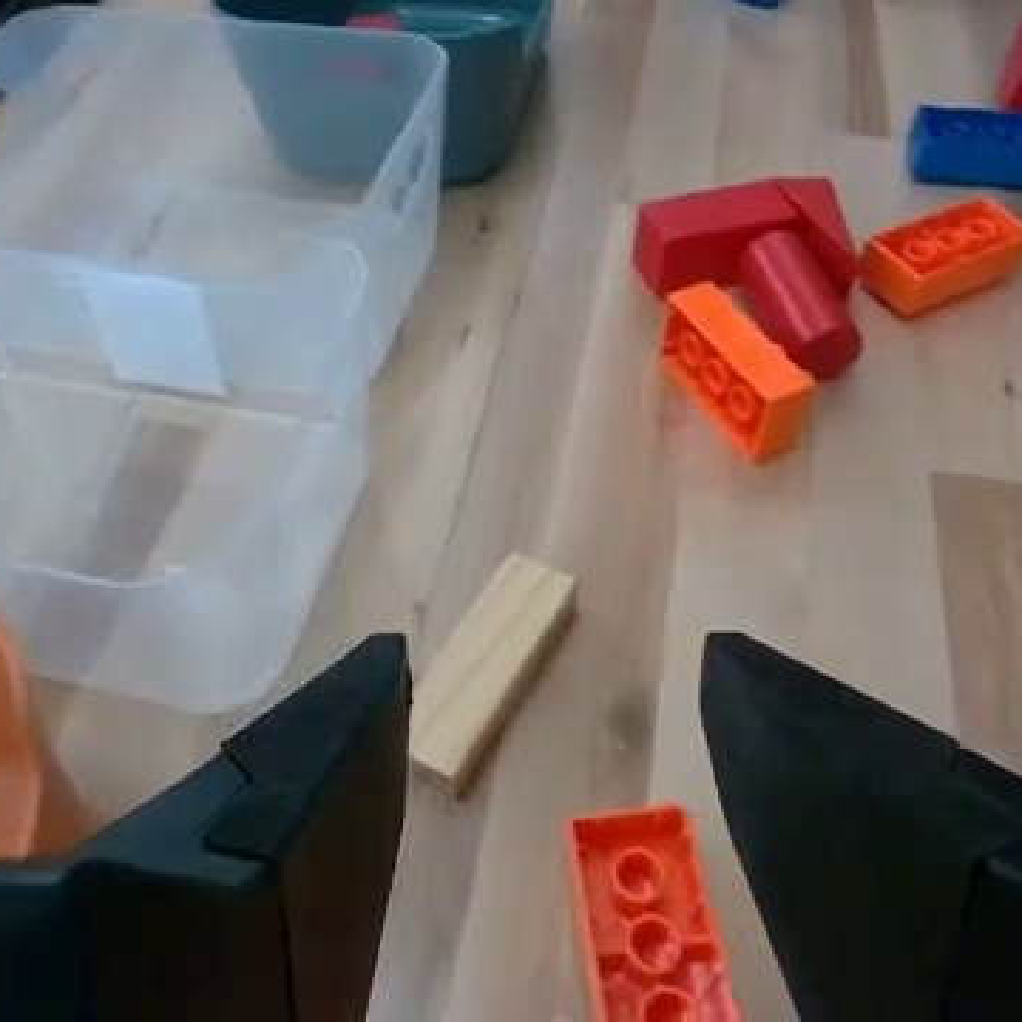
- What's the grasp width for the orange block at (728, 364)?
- Something like 37 millimetres.
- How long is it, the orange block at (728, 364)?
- I'd guess 69 millimetres.
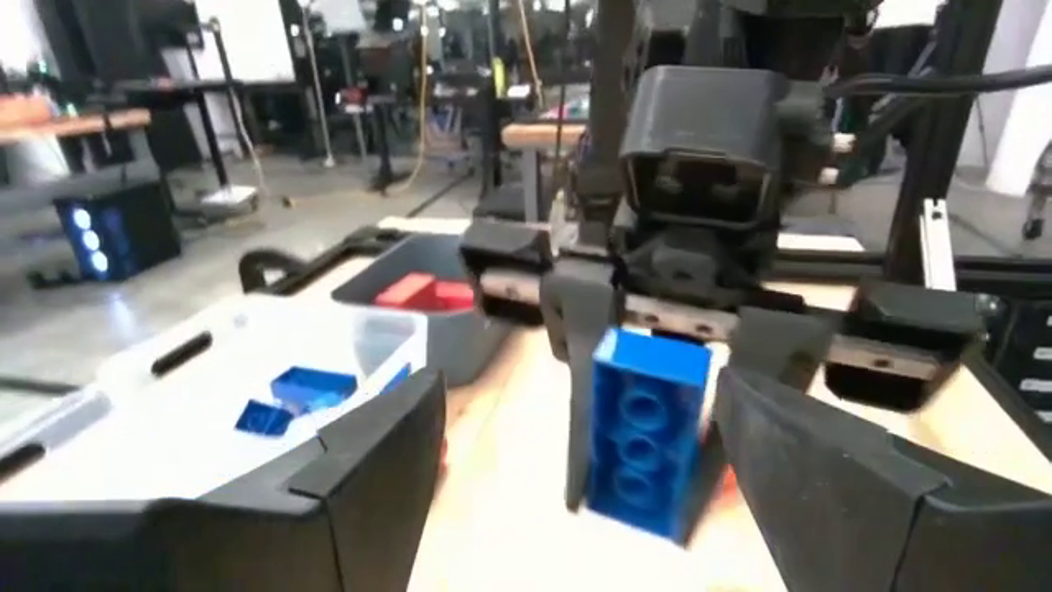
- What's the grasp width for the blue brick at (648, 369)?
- Something like 30 millimetres.
